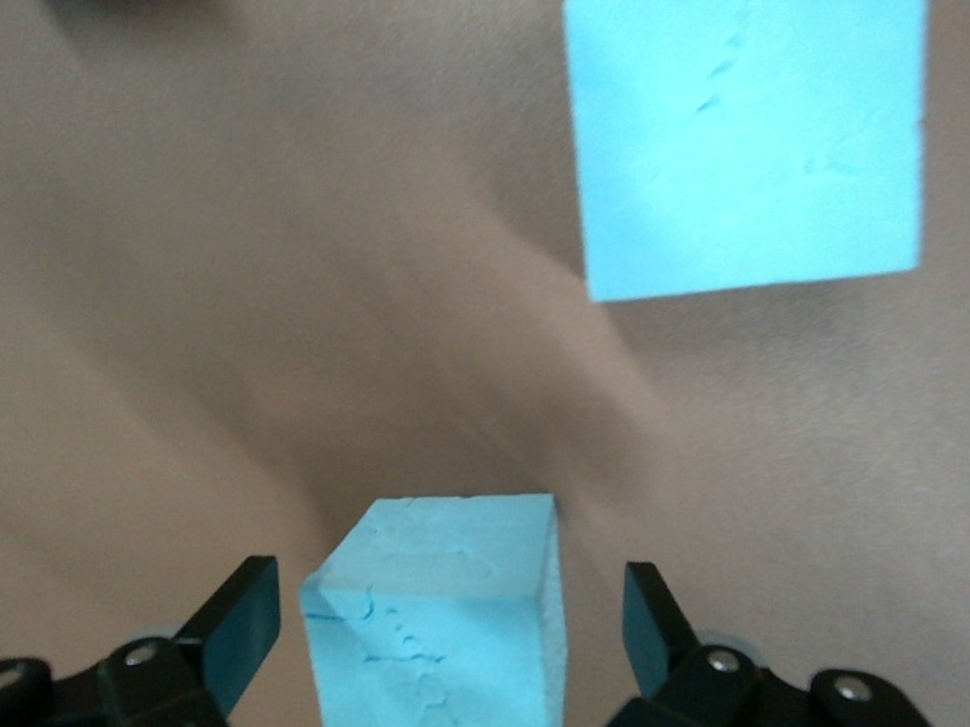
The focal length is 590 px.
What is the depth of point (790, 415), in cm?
17.3
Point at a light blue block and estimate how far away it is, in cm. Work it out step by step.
Location: (749, 137)
Edge pixels: (576, 150), (920, 150)
Size in the image = 920 - 576 = 344 px
Physical size ≈ 6.1 cm
Depth = focal length × physical size / size in the image = 590 × 6.1 / 344 = 10.5 cm
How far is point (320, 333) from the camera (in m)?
0.20
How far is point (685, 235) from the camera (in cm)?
11.3
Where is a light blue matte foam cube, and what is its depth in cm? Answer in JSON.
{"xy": [435, 621], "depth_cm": 13.9}
